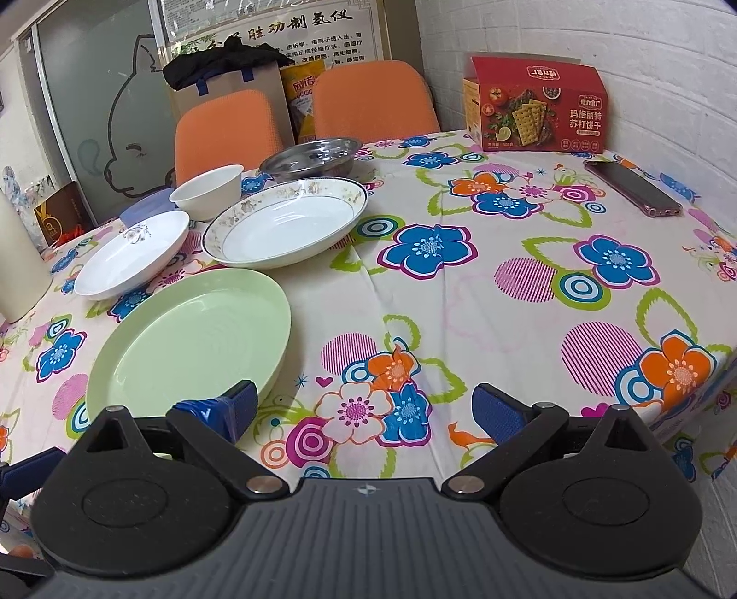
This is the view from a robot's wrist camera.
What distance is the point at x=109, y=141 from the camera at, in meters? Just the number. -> 1.188
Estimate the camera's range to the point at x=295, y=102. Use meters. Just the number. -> 1.169
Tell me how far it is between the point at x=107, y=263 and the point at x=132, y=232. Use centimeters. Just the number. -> 6.2
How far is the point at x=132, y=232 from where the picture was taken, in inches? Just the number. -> 16.1
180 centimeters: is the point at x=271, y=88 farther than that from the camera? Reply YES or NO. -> NO
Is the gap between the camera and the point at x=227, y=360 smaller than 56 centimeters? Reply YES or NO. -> YES
